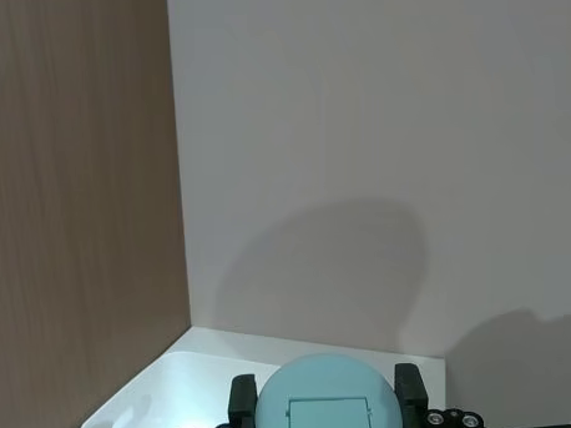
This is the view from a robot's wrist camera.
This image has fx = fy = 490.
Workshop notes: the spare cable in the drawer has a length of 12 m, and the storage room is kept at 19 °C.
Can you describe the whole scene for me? The view shows a corner where a brown wood-grain surface on the left meets a plain greyish surface, with a bright white surface below. Soft shadows fall on the greyish surface. At the bottom, black gripper fingers are on either side of a light teal rounded object.
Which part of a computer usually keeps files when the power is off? The storage drive.
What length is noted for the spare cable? The spare cable is noted as 12 m long.
depth of the grey wall at x=429, y=122
No need to be exact. 748 mm
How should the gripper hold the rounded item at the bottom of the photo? Gently, from both sides.
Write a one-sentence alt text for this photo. A pale blue-green rounded object sits between two black gripper fingers in front of a plain wall and a wood-grain panel.
how far away is the wood panel at x=31, y=185 from the camera in this shot
No need to be exact. 585 mm
